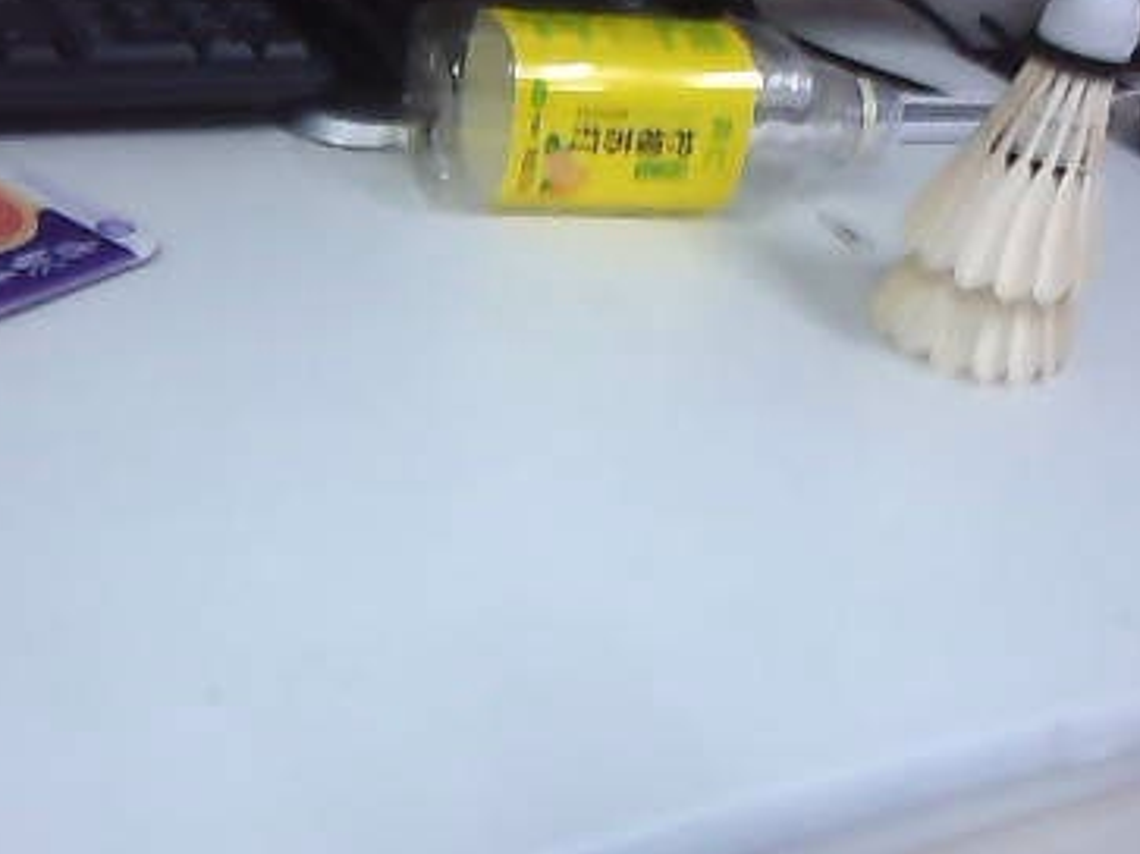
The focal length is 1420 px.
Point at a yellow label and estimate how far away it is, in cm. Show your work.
Pixel: (632, 117)
Edges: (619, 207), (624, 16)
Size in the image = √((624 - 619)² + (207 - 16)²) = 191 px
Real size ≈ 6.2 cm
Depth = focal length × real size / size in the image = 1420 × 6.2 / 191 = 46.1 cm
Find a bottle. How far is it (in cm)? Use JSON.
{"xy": [548, 111], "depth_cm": 44.5}
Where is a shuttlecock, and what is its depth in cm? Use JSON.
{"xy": [993, 268], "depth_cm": 41.0}
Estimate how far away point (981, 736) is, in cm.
30.2
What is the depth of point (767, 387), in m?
0.407
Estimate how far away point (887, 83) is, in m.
0.636
